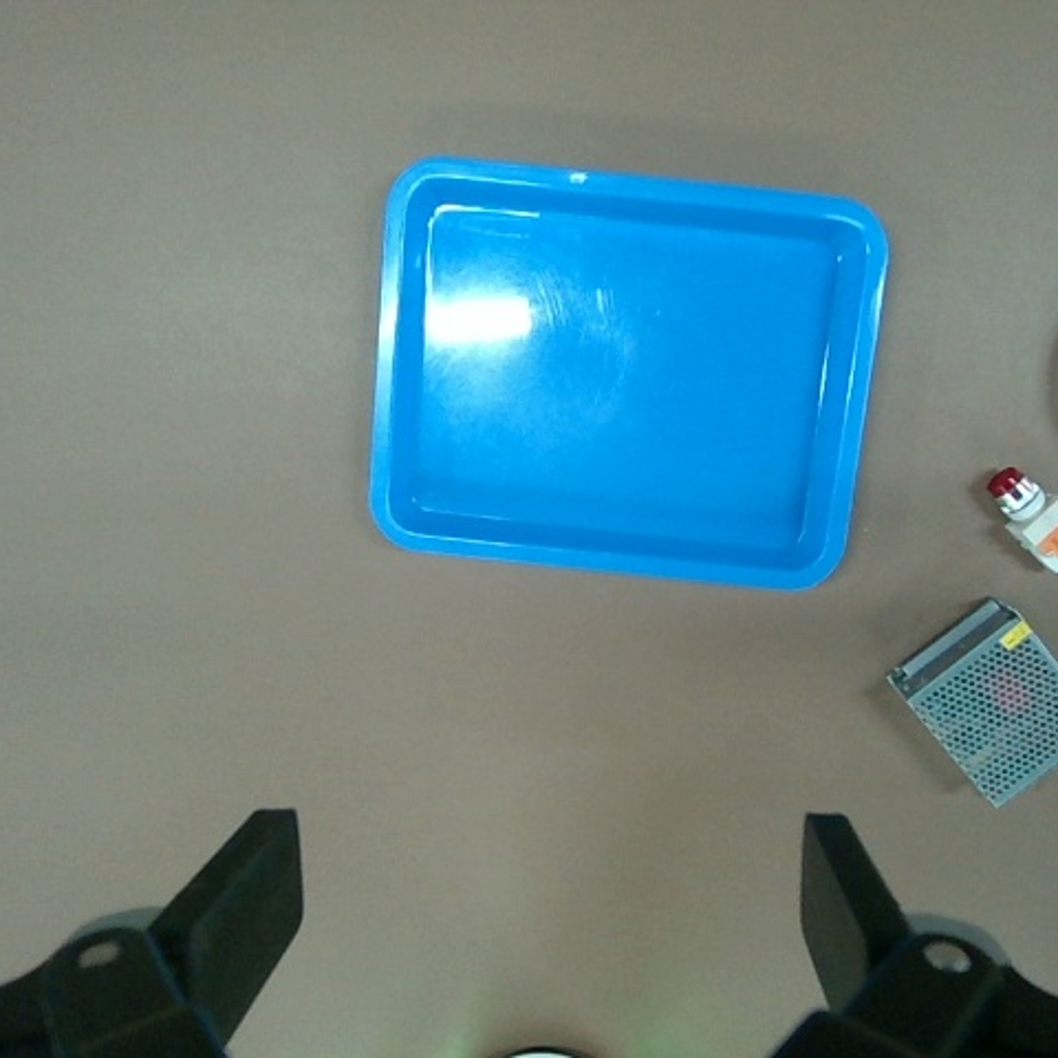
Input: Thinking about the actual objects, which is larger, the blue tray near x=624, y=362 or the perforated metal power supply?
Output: blue tray
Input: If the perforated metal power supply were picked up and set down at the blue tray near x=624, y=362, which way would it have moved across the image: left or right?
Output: left
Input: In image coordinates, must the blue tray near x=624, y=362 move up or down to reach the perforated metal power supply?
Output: down
